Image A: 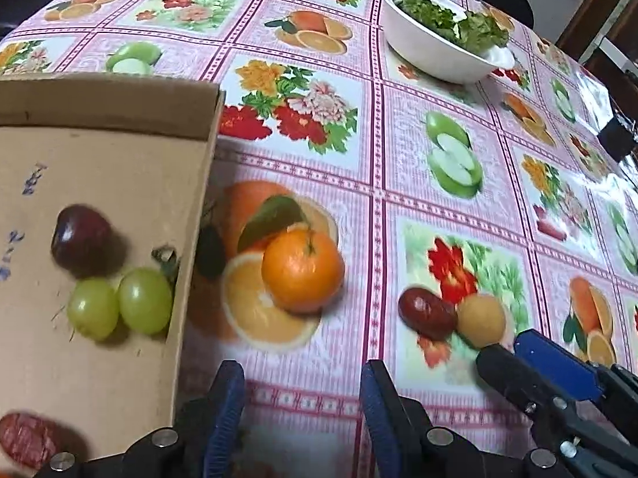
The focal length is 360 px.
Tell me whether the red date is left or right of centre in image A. right
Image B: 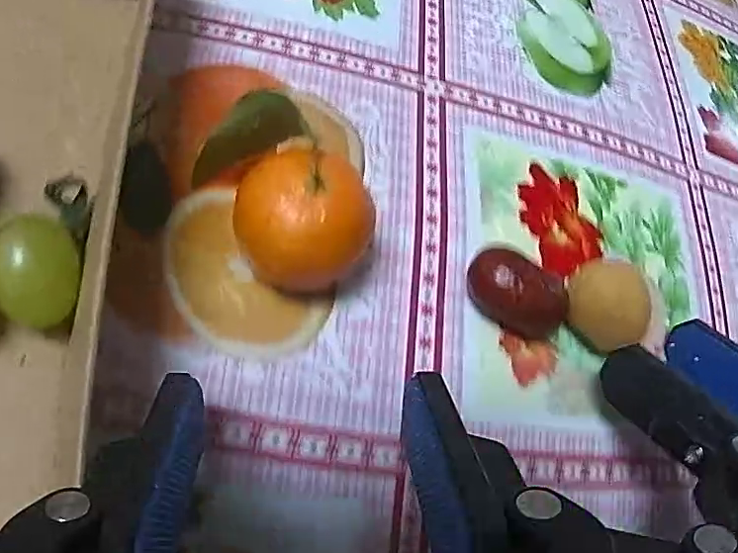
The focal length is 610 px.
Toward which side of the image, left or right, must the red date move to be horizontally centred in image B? left
